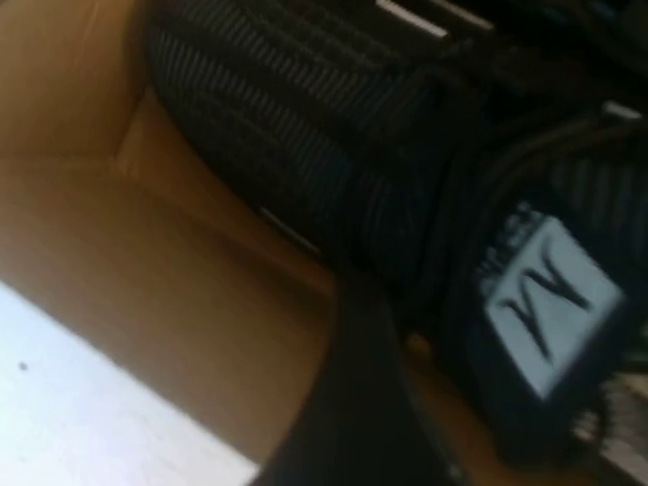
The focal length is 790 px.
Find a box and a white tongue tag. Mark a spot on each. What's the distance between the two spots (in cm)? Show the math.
Box: pixel (4, 121), depth ~ 24.3 cm
White tongue tag: pixel (551, 301), depth ~ 15.4 cm
Difference across the image ~ 13.8 cm
Depth difference = 24.3 - 15.4 = 8.9 cm
Straight-line distance = sqrt(difference across the image**2 + depth difference**2) = sqrt(13.8**2 + 8.9**2) = 16.4 cm
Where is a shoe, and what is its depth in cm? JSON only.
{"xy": [544, 164], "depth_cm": 16.4}
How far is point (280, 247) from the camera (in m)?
0.29
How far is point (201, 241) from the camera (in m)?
0.28
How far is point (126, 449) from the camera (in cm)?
32.1
